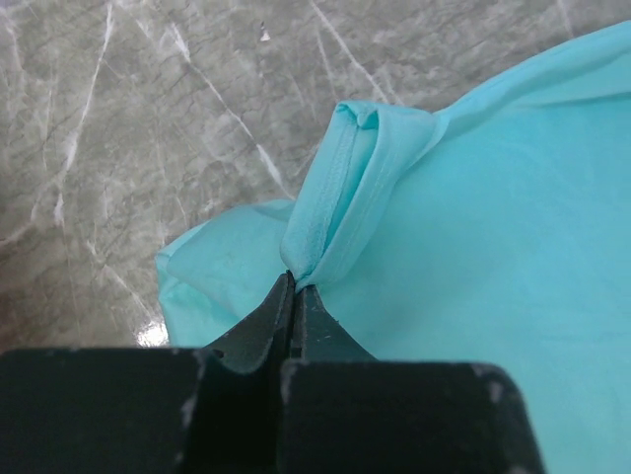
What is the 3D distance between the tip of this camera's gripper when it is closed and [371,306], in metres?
0.12

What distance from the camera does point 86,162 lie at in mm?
260

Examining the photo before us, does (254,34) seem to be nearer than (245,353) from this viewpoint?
No

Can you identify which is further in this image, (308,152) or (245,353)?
(308,152)

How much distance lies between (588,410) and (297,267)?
25.4 cm

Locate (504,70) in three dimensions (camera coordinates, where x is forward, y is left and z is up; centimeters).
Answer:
(29.5, -14.7, 13.0)

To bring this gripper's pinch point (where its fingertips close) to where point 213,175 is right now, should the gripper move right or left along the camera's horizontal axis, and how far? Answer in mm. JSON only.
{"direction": "left", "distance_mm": 64}

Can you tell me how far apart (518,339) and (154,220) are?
0.864 feet

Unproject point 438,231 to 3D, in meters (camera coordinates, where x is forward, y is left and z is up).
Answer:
(0.271, -0.087, 0.006)

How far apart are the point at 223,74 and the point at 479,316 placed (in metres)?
0.25

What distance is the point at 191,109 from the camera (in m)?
0.27

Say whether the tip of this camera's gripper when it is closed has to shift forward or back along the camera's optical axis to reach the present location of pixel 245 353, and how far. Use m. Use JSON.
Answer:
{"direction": "back", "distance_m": 0.072}

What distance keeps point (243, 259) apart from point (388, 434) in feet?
0.69

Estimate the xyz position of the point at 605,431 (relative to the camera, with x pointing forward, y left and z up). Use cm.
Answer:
(26.4, -20.2, -13.2)

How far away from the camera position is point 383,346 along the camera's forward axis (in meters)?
0.26

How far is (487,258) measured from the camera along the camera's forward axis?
0.893ft

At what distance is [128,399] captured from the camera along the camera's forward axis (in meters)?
0.03

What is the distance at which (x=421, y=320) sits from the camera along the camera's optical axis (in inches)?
10.40

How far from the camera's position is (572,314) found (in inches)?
10.73

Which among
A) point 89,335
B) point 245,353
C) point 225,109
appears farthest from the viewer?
point 225,109

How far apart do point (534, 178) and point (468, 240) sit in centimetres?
7.0

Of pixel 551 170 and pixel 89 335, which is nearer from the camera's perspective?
pixel 89 335

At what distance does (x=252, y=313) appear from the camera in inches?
4.09

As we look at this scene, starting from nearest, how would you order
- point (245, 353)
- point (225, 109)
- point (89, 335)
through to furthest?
point (245, 353)
point (89, 335)
point (225, 109)

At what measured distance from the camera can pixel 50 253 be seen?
251mm

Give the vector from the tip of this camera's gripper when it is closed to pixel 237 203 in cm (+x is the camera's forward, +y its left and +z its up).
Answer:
(11.6, 4.7, 4.2)

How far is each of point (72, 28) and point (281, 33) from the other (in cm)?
14.8
